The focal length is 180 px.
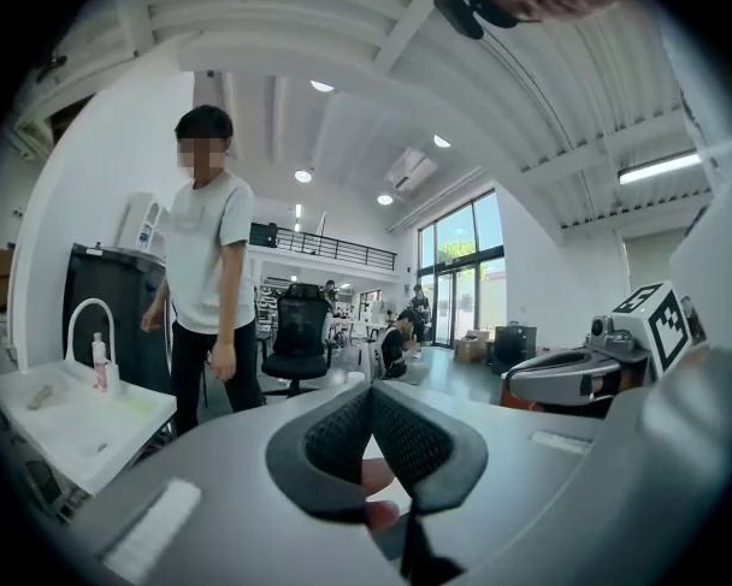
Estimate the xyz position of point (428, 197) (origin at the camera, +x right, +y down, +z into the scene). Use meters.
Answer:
(1.960, -3.043, 5.203)

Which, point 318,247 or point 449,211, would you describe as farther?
point 318,247

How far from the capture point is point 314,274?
614.5 cm

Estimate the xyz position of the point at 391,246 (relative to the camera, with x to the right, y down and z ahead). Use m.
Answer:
(0.992, -1.816, 6.813)

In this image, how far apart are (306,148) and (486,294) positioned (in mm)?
6483

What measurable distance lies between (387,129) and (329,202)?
3046 mm

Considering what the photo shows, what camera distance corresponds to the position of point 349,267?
6.129 meters

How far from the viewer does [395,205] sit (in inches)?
248.21

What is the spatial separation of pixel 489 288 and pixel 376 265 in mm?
3800

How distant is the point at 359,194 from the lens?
6.188 m

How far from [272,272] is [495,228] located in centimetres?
663.3

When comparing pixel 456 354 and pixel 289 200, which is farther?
pixel 289 200

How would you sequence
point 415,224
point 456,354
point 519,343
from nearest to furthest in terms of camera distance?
point 519,343 < point 456,354 < point 415,224

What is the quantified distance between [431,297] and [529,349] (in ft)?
11.367

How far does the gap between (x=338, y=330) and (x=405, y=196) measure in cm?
493.2

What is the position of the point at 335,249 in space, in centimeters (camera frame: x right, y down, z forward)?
(-104.8, -147.5, 603.6)

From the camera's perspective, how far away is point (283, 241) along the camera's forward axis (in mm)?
5671

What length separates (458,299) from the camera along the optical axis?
4.660m

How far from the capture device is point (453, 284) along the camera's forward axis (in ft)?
15.896

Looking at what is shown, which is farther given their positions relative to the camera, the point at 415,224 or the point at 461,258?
the point at 415,224

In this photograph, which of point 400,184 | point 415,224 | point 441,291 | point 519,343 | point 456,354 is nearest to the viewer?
point 519,343

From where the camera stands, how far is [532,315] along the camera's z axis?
2625 millimetres

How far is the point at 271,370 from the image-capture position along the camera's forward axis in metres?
1.219
